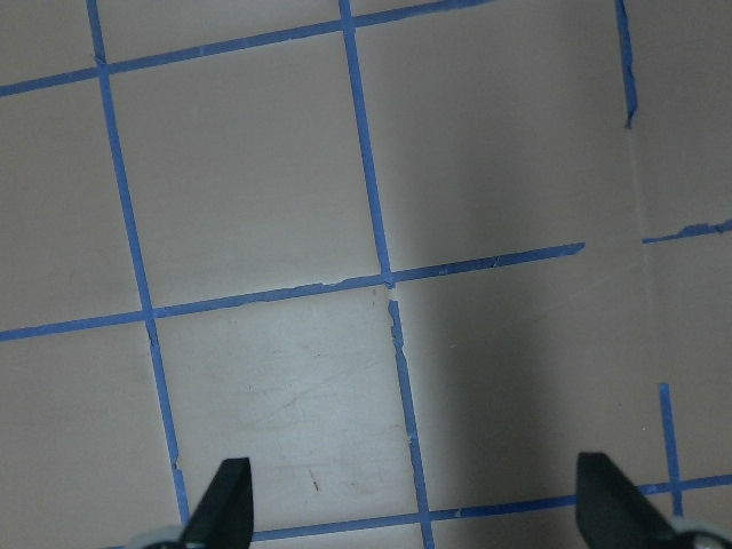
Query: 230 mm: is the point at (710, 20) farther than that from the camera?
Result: Yes.
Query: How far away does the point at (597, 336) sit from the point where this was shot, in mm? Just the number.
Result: 499
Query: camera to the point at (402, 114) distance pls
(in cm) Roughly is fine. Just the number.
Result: 50
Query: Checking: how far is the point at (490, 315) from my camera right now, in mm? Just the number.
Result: 504
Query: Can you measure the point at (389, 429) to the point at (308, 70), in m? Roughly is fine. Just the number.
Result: 0.35
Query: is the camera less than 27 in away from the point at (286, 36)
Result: Yes.
